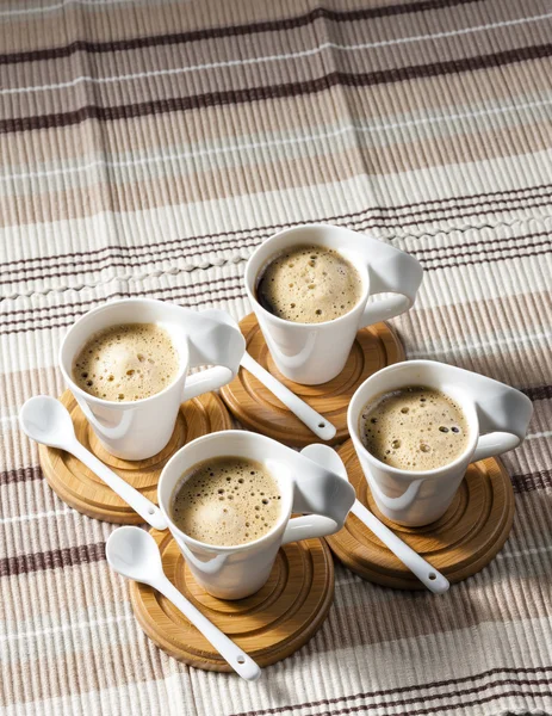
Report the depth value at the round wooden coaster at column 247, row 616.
About 83.1 cm
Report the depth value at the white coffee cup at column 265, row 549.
About 79.0 cm
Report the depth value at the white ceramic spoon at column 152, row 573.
About 84.5 cm
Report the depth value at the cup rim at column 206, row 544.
About 78.1 cm
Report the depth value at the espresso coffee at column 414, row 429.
About 83.9 cm
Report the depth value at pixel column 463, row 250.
About 103.3 cm
